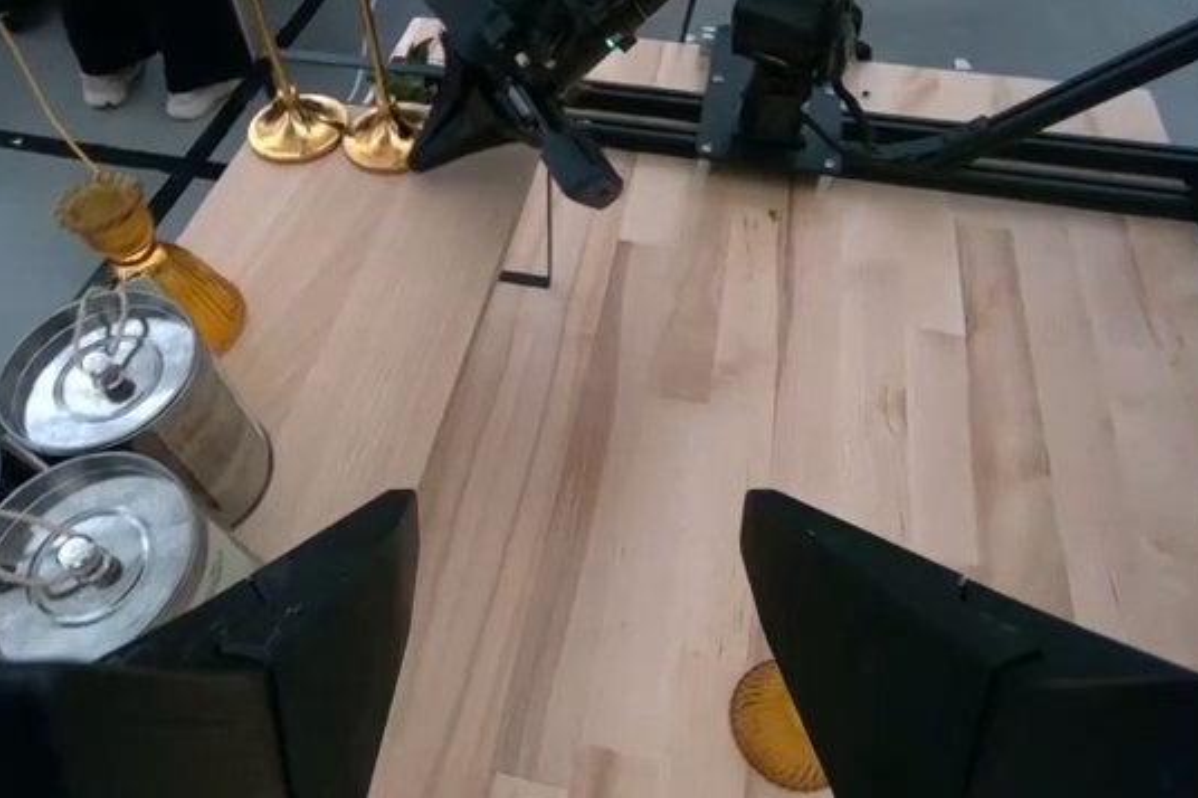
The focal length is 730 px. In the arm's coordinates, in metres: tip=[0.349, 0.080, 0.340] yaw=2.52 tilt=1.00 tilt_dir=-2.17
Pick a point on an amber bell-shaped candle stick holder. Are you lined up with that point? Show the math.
Amber bell-shaped candle stick holder: pixel (103, 213)
Going straight down, the gripper lands: below the picture
Gap right in the picture ≈ -0.206 m
Gap up in the picture ≈ 0.217 m
Picture right, in the arm's axes = (cos(yaw), sin(yaw)) = (cos(2.52), sin(2.52)) = (-0.813, 0.582)
Picture up, in the arm's axes = (-sin(yaw), cos(yaw)) = (-0.582, -0.813)
Move = gap right × picture right + gap up × picture up = -0.206 × (-0.813, 0.582) + 0.217 × (-0.582, -0.813) = (0.041, -0.296) m
New position = tip + move = (0.349, 0.080) + (0.041, -0.296) = (0.390, -0.216) m
Distance to move = √(0.041² + (-0.296)²) = 0.299 m
Lined up (within 0.02 m)? 0.299 ≥ 0.02, so no
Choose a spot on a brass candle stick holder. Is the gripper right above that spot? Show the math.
Brass candle stick holder: pixel (298, 126)
Going straight down, the gripper lands: below the picture
Gap right in the picture ≈ -0.165 m
Gap up in the picture ≈ 0.383 m
Picture right, in the arm's axes = (cos(yaw), sin(yaw)) = (cos(2.52), sin(2.52)) = (-0.813, 0.582)
Picture up, in the arm's axes = (-sin(yaw), cos(yaw)) = (-0.582, -0.813)
Move = gap right × picture right + gap up × picture up = -0.165 × (-0.813, 0.582) + 0.383 × (-0.582, -0.813) = (-0.089, -0.407) m
New position = tip + move = (0.349, 0.080) + (-0.089, -0.407) = (0.260, -0.327) m
Distance to move = √((-0.089)² + (-0.407)²) = 0.417 m
Lined up (within 0.02 m)? 0.417 ≥ 0.02, so no
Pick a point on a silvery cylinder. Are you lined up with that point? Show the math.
Silvery cylinder: pixel (124, 387)
Going straight down, the gripper lands: below the picture
Gap right in the picture ≈ -0.163 m
Gap up in the picture ≈ 0.117 m
Picture right, in the arm's axes = (cos(yaw), sin(yaw)) = (cos(2.52), sin(2.52)) = (-0.813, 0.582)
Picture up, in the arm's axes = (-sin(yaw), cos(yaw)) = (-0.582, -0.813)
Move = gap right × picture right + gap up × picture up = -0.163 × (-0.813, 0.582) + 0.117 × (-0.582, -0.813) = (0.064, -0.190) m
New position = tip + move = (0.349, 0.080) + (0.064, -0.190) = (0.413, -0.110) m
Distance to move = √(0.064² + (-0.190)²) = 0.200 m
Lined up (within 0.02 m)? 0.200 ≥ 0.02, so no
